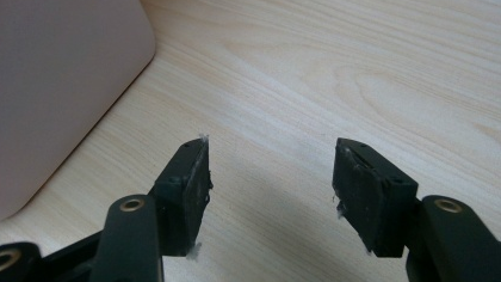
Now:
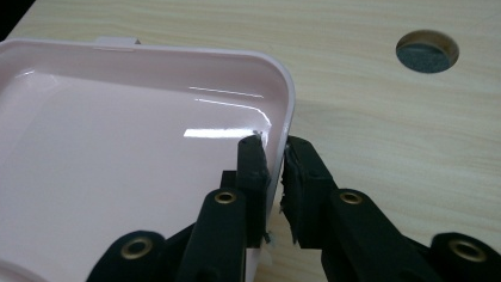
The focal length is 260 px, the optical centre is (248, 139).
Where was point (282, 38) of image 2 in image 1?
out of view
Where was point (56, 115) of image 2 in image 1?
out of view
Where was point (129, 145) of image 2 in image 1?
out of view
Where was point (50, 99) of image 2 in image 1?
out of view
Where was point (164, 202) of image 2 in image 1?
out of view
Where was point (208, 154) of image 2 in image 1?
out of view
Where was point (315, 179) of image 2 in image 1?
on the gripper
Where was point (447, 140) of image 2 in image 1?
out of view
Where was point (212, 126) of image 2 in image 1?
out of view
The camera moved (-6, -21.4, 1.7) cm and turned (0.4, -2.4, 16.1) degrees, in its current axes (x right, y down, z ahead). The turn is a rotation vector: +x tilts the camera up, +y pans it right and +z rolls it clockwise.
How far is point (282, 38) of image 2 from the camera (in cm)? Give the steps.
Same point in image 1: out of view, so can't triangulate
Depth by eye ≈ 27.3 cm
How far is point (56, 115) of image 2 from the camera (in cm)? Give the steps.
Same point in image 1: out of view, so can't triangulate
Depth by eye ≈ 20.2 cm
